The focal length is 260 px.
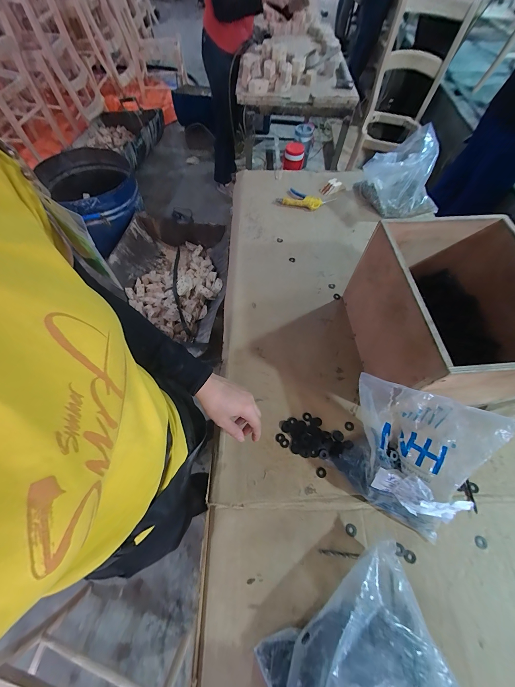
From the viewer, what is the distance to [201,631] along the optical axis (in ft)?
1.308

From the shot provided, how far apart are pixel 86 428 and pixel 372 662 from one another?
0.482 m

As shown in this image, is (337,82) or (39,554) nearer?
(39,554)

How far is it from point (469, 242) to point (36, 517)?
0.751m

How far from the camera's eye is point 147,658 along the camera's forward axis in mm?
911

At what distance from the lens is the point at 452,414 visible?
1.327 ft

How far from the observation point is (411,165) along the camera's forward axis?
2.468 ft

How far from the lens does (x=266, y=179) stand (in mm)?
971

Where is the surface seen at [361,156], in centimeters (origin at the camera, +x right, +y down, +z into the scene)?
(74.3, -133.2, 184.5)

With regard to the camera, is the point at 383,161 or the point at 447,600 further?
the point at 383,161

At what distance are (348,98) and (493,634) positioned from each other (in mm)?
1895

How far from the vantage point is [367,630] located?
36.7 centimetres

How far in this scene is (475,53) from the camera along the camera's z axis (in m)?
1.555

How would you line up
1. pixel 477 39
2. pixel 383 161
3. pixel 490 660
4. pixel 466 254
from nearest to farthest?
pixel 490 660
pixel 466 254
pixel 383 161
pixel 477 39

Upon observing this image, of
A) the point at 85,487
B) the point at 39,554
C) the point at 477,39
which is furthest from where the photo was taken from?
the point at 477,39

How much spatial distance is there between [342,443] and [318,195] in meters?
0.842

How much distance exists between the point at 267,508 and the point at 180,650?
972 mm

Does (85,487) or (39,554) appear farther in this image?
(85,487)

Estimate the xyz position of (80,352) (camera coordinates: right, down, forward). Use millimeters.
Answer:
(-134, 7, 196)

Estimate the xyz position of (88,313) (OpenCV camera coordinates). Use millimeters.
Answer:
(-137, -24, 210)

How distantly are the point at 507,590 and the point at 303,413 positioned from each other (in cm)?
42.8

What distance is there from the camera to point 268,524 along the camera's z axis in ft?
1.511

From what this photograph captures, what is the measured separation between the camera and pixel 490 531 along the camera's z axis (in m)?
0.469
